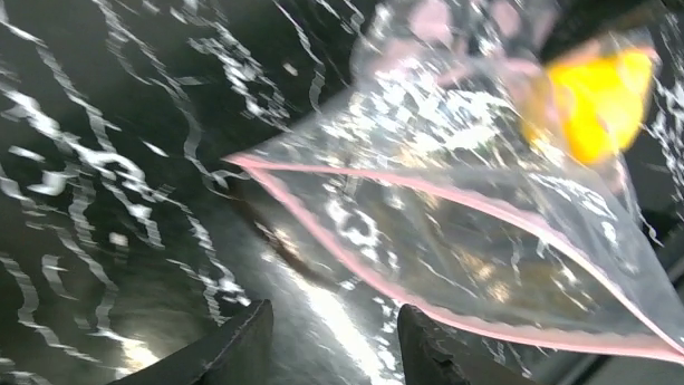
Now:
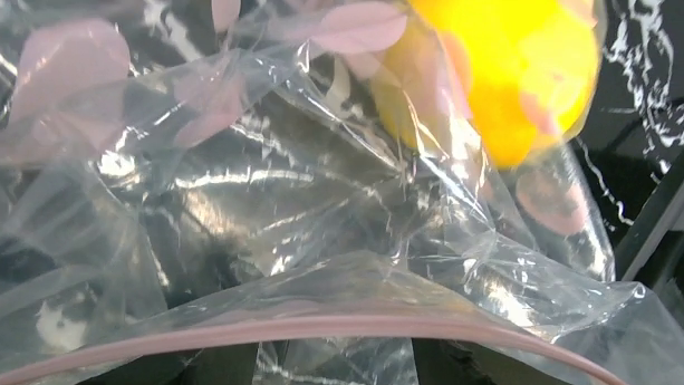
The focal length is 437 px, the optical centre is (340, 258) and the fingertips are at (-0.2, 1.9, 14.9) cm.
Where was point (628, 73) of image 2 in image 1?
[664, 144]
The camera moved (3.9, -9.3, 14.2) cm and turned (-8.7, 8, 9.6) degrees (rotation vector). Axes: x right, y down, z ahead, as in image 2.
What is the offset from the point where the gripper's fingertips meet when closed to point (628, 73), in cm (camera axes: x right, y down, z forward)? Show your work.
Same point in image 1: (664, 144)
Lens distortion: small
With the camera's turn undone = (664, 144) rotated by (8.7, -8, -9.6) degrees = (566, 36)
Parallax in x = 566 - 628 = -62 px
Pixels from centre = 566 - 340 = 226 px
Depth = (focal length * move right - pixels from centre * move ahead) / parallax = (437 * 3.9 - 226 * 14.2) / (-62) = (1704.3 - 3209.2) / (-62) = -1504.9 / (-62) = 24.3 cm
Right of the camera ≈ 16.2 cm
Down from the camera ≈ -10.5 cm
Offset = (right, down, depth) - fingertips = (16.2, -10.5, 24.3) - (-0.2, 1.9, 14.9) = (16.4, -12.4, 9.4) cm
Would the fingertips close on that exact spot? no
